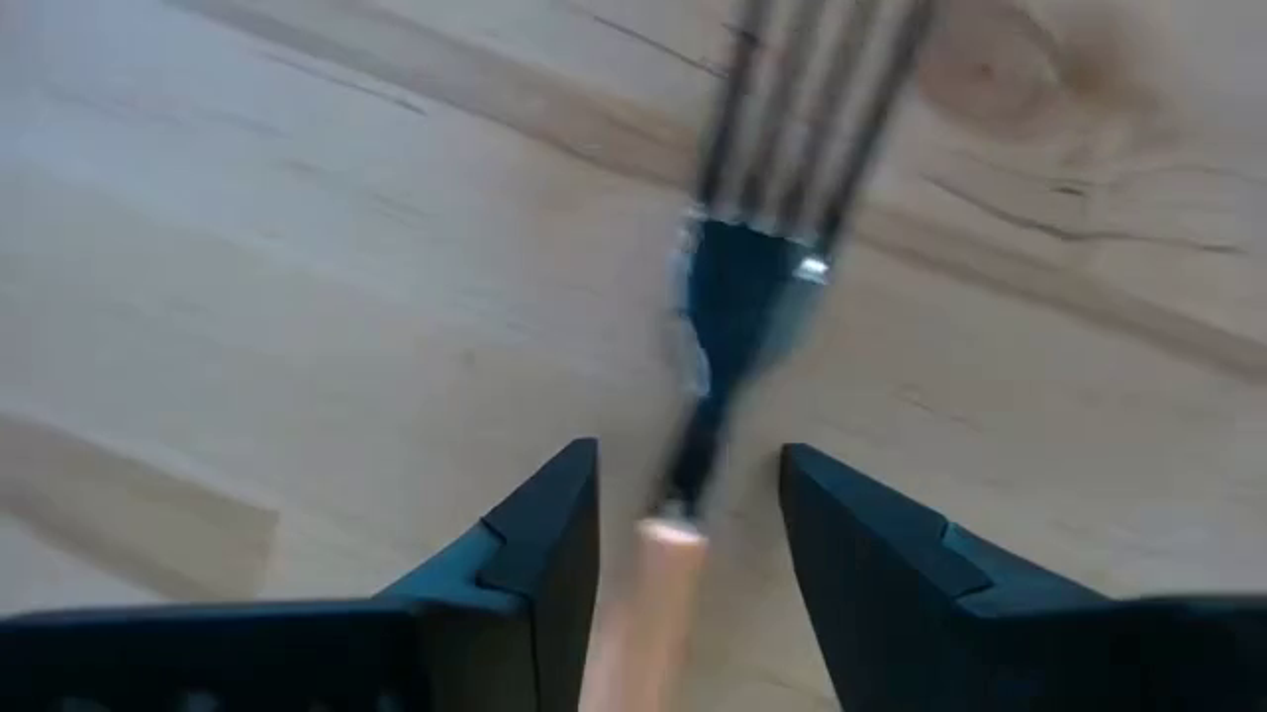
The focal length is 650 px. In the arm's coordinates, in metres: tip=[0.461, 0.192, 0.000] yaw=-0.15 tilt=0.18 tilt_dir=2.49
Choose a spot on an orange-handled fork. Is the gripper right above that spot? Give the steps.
Orange-handled fork: at (693, 475)
Going straight down, the gripper lands at: (708, 462)
Gap right in the image ≈ -0.002 m
Gap up in the image ≈ -0.002 m
Image right, in the arm's axes = (cos(yaw), sin(yaw)) = (cos(-0.15), sin(-0.15)) = (0.989, -0.149)
Image up, in the arm's axes = (-sin(yaw), cos(yaw)) = (0.149, 0.989)
Move = gap right · image right + gap up · image up = -0.002 · (0.989, -0.149) + (-0.002) · (0.149, 0.989) = (-0.002, -0.002) m
New position = tip + move = (0.461, 0.192) + (-0.002, -0.002) = (0.459, 0.190) m
Length of the move = √((-0.002)² + (-0.002)²) = 0.003 m
Lined up (within 0.02 m)? 0.003 < 0.02, so yes
